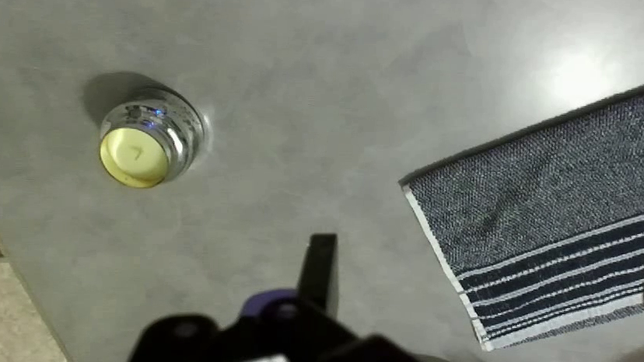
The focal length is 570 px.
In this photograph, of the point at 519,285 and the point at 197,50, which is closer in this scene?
the point at 197,50

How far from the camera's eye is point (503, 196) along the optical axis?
0.52m

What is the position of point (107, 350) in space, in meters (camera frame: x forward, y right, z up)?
(0.719, -0.254, -0.205)

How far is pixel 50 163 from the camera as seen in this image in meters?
0.59

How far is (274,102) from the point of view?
1.715 feet

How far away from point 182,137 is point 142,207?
125 mm

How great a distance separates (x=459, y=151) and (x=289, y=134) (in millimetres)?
157

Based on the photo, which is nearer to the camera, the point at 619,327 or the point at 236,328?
the point at 236,328

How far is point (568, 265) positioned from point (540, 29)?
0.784ft

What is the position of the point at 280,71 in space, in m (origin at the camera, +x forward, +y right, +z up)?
(0.507, -0.035, 0.096)

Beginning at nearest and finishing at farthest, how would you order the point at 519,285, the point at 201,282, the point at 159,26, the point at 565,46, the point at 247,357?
the point at 247,357 < the point at 565,46 < the point at 159,26 < the point at 519,285 < the point at 201,282

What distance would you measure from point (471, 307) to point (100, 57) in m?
0.43

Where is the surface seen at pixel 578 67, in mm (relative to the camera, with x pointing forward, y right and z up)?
(463, 216, 96)

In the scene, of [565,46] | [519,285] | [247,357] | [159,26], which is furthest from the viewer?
[519,285]

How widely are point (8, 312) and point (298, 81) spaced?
4.935ft

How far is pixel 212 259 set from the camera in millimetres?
623

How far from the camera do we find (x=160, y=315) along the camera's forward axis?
2.217 ft

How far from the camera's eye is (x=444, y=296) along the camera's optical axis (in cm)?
60.4

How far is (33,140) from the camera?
0.58m

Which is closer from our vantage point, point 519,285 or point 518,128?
point 518,128

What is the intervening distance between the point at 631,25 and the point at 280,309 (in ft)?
1.45

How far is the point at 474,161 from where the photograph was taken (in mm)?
508

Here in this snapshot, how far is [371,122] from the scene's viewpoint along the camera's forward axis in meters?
0.52
